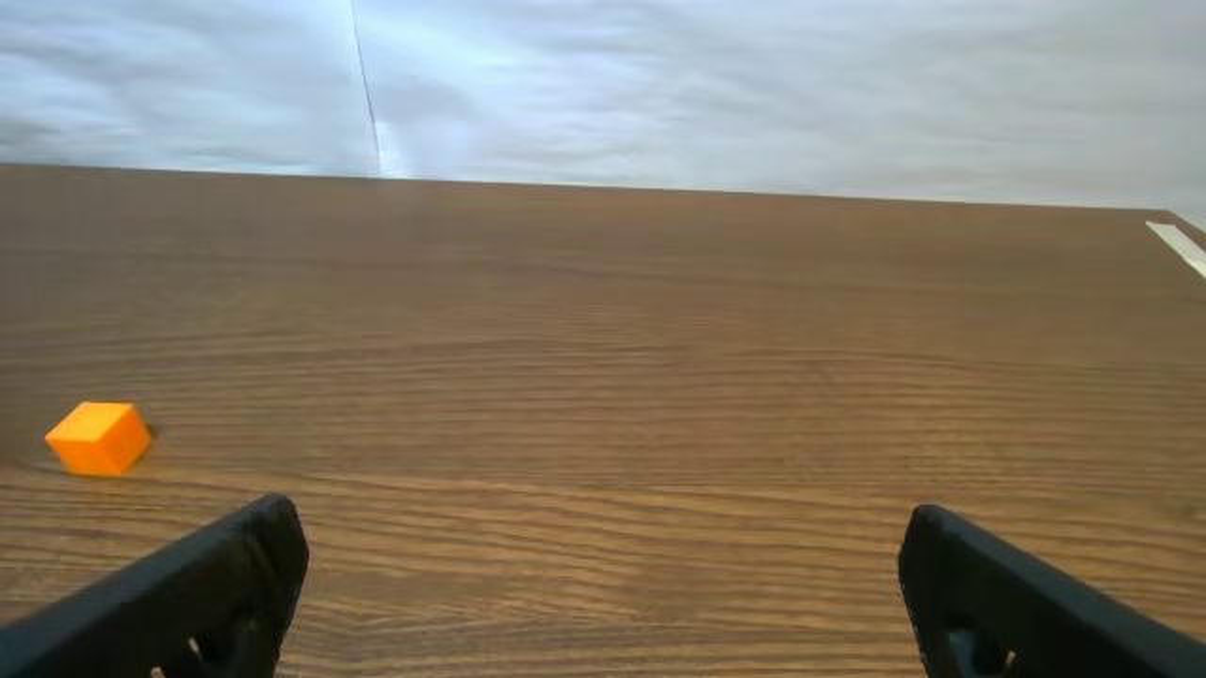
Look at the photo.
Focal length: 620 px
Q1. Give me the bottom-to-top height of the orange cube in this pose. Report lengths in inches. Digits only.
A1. 1.0

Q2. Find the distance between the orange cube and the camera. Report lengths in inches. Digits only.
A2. 11.8

